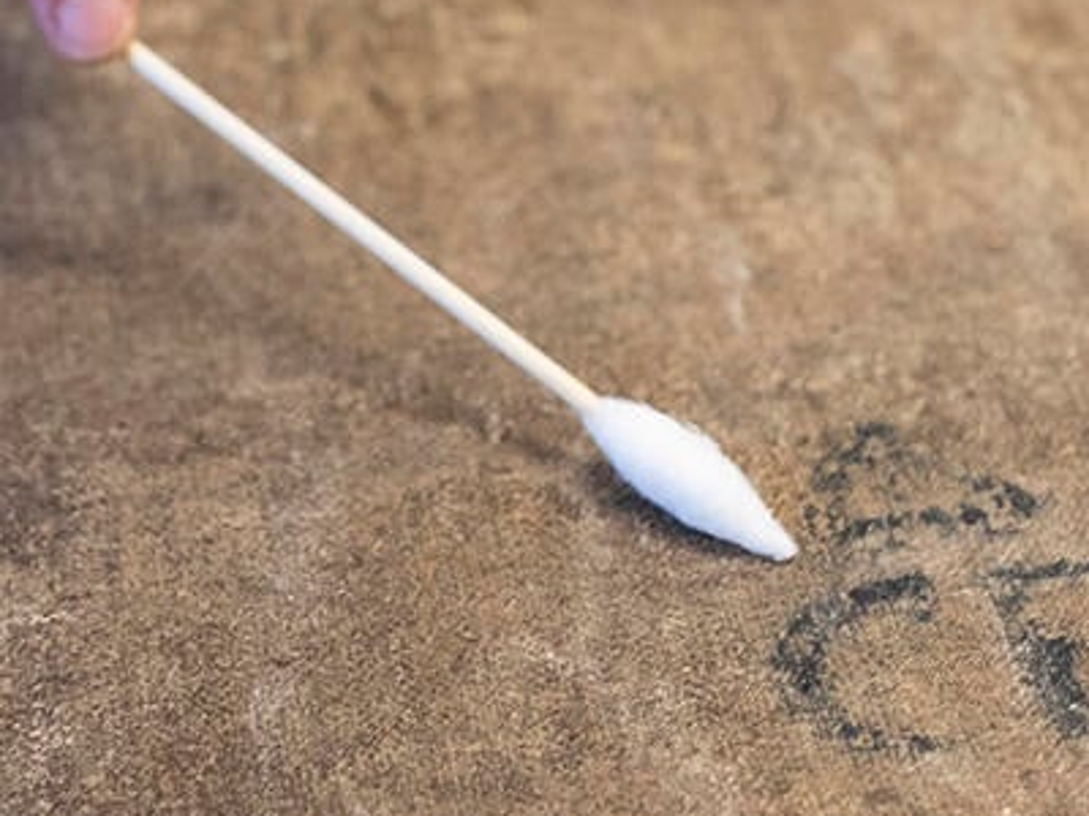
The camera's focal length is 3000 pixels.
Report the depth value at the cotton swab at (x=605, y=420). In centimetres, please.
33.6 centimetres
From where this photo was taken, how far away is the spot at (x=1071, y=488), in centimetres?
34.1 centimetres
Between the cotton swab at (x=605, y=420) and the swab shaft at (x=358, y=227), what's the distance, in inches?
1.6 inches
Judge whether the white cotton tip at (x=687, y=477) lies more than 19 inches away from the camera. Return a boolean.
false
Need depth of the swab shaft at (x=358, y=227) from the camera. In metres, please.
0.353 metres
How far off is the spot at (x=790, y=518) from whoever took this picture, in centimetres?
33.8 centimetres
